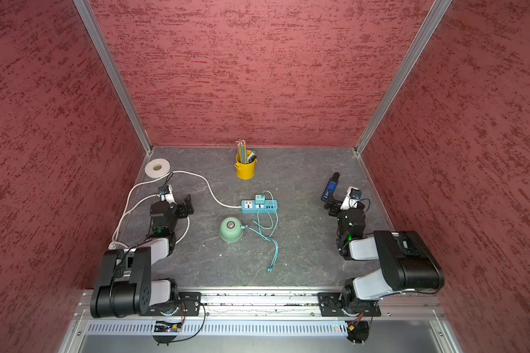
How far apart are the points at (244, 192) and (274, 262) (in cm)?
35.3
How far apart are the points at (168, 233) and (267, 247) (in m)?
0.389
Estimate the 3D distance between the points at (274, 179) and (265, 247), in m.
0.348
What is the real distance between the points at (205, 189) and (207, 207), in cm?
9.9
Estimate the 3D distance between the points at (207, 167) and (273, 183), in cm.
35.2
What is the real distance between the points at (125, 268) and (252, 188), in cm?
66.6
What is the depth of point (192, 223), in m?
0.943
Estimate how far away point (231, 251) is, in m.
0.872
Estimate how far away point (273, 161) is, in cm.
117.1
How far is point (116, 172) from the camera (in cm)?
98.8
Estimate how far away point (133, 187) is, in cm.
107.0
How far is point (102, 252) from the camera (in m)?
0.874
